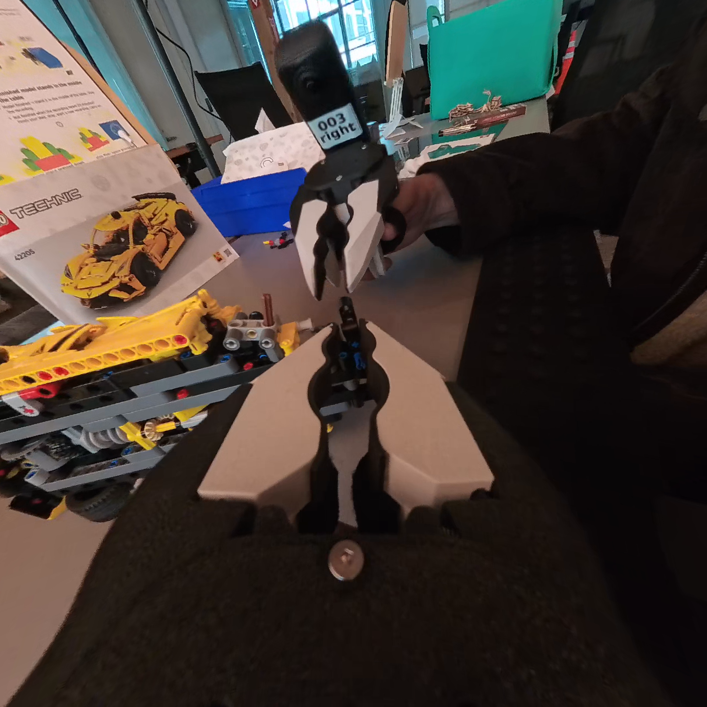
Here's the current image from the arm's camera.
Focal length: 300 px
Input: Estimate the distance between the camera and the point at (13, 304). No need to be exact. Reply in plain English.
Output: It's about 2.77m away.
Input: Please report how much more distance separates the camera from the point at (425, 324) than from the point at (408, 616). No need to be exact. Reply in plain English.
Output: by 0.24m
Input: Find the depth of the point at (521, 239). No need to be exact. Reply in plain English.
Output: Around 0.32m.
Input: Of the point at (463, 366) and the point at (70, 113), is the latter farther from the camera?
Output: Yes
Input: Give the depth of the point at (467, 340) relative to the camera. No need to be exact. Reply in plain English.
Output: 0.23m or so.
